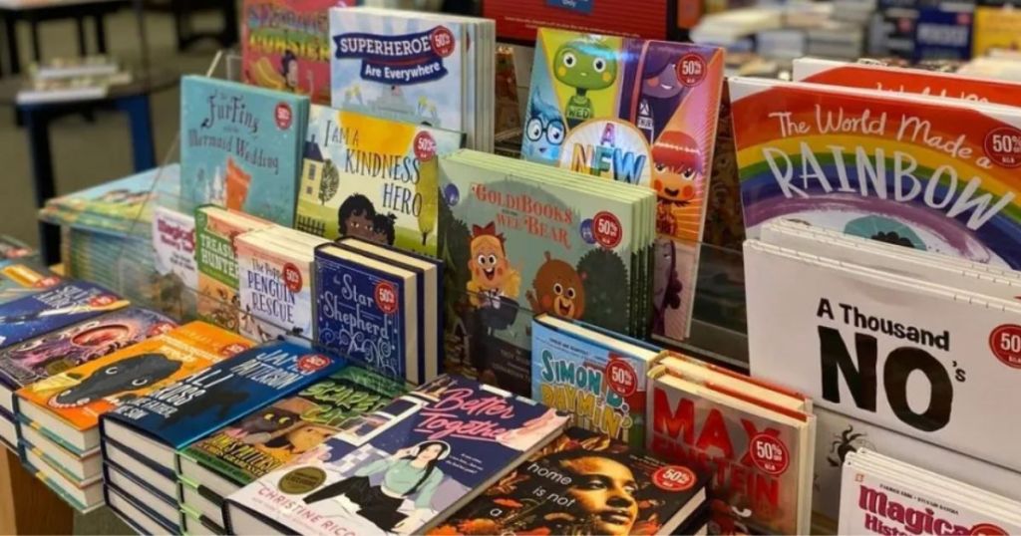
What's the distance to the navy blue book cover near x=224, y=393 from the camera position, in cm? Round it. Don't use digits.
one hundred forty-four centimetres
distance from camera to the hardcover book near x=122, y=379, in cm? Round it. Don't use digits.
one hundred forty-nine centimetres
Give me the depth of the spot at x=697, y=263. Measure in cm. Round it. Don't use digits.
one hundred forty-one centimetres
